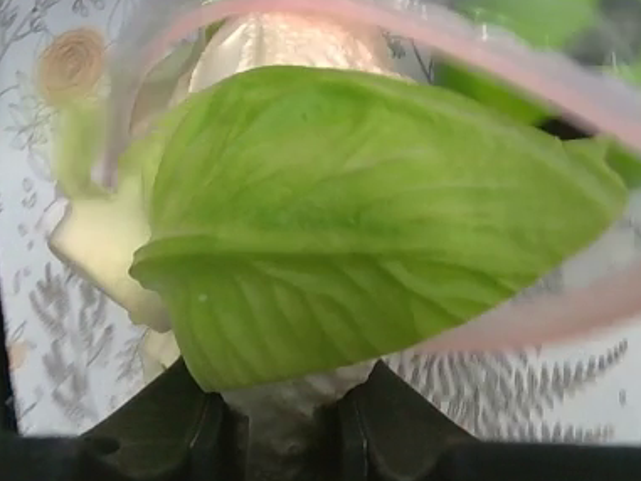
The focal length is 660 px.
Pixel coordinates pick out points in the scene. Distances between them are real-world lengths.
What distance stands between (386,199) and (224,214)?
0.022 metres

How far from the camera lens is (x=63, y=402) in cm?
26.8

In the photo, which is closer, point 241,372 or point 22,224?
point 241,372

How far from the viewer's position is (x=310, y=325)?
0.087m

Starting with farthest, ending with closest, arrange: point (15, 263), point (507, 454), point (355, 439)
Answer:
point (15, 263), point (355, 439), point (507, 454)

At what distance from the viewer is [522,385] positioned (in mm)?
222

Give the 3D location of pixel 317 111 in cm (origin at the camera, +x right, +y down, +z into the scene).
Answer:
(-0.1, -1.7, 8.9)

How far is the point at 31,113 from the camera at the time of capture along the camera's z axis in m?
0.308

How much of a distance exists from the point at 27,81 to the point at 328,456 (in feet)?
0.908

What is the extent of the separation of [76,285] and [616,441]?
0.701 feet

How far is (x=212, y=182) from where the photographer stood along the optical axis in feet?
0.297

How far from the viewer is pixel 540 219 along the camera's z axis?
8.2cm

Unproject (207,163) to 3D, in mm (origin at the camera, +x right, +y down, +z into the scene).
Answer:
(-16, -11, 92)

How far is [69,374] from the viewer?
270 mm

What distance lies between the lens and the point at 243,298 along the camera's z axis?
0.289 ft

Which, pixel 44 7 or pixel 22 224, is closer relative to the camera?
pixel 22 224

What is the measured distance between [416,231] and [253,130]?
0.086ft

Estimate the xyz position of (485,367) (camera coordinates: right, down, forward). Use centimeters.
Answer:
(5.6, 4.3, 22.7)

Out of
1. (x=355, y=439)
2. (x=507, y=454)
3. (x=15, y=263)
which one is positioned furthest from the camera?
(x=15, y=263)

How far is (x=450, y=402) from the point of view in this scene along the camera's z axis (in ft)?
0.747

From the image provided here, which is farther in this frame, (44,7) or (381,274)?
(44,7)

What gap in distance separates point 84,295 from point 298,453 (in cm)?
20.1
